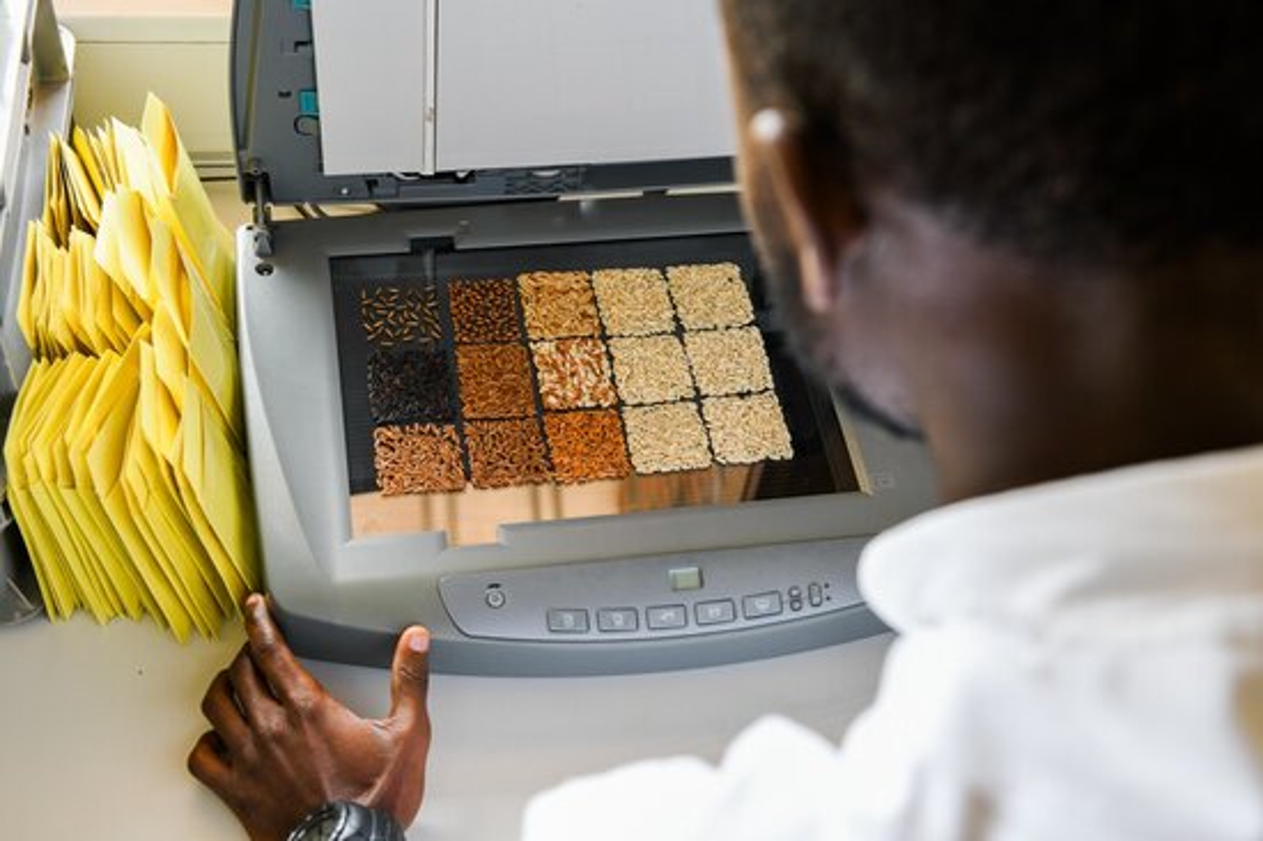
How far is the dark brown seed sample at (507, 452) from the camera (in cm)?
114.4
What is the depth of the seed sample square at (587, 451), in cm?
115.6
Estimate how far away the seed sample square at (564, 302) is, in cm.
123.4
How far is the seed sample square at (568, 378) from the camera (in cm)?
119.2
